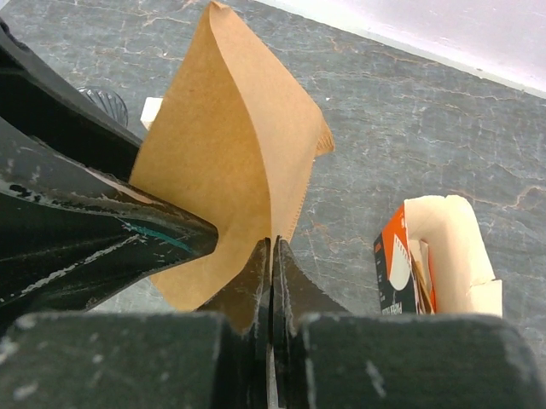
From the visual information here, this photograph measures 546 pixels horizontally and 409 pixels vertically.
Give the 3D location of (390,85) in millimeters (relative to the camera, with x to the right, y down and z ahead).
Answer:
(163, -165, 508)

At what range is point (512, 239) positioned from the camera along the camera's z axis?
1.385ft

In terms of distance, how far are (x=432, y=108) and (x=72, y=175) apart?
19.51 inches

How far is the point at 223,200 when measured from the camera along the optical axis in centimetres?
13.5

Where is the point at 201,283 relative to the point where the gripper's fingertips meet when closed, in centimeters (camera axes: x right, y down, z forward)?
(-3.0, 1.6, 0.6)

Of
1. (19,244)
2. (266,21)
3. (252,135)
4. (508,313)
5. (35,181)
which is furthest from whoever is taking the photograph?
(266,21)

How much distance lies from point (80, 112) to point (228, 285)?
2.72 inches

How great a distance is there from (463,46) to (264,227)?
50.9cm

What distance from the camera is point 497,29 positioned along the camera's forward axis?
465 millimetres

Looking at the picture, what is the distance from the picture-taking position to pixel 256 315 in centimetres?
7.6

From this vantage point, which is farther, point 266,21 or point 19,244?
point 266,21

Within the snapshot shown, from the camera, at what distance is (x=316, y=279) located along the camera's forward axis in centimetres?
42.0

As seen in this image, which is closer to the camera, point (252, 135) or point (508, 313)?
point (252, 135)

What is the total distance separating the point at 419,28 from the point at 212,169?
1.664 ft

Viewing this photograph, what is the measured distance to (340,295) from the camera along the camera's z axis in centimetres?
41.2

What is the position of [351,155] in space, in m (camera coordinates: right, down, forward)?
(0.100, -0.063, 0.473)

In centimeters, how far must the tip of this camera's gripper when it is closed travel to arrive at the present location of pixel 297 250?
28.8

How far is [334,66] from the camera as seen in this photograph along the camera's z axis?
525 mm

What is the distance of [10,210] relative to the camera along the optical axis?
87mm

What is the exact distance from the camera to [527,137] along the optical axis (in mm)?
467

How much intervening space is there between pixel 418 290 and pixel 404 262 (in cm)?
3.3

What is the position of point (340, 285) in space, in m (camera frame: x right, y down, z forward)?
(0.077, 0.091, 0.416)

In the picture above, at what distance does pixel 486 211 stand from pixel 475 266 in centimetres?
17.1

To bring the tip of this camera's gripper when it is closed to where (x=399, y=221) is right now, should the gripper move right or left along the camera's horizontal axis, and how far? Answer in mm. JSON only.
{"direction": "right", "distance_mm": 112}

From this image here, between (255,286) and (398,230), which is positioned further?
(398,230)

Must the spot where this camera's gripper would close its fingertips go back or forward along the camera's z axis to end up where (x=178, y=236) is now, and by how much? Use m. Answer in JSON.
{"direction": "back", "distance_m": 0.024}

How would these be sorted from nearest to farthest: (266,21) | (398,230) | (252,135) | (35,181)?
(35,181), (252,135), (398,230), (266,21)
